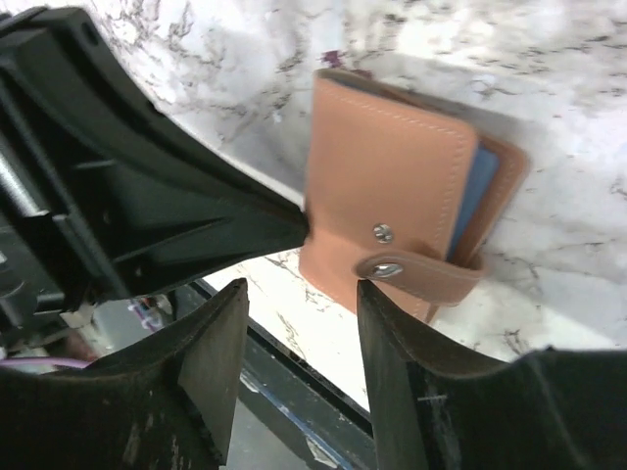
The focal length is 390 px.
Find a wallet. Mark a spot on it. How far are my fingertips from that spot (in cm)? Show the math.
Where the fingertips would meet: pixel (301, 288), depth ≈ 14.9 cm
Wallet: pixel (409, 188), depth ≈ 13.2 cm
Ahead = object depth − fingertip depth = 13.2 − 14.9 = -1.7 cm
Right of the fingertips ≈ 3.8 cm
Down from the fingertips ≈ -3.6 cm
Total distance = √(ahead² + right² + down²) = √((-1.7)² + 3.8² + (-3.6)²) = 5.5 cm
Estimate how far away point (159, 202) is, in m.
0.148
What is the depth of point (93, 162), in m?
0.130
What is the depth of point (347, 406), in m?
0.280
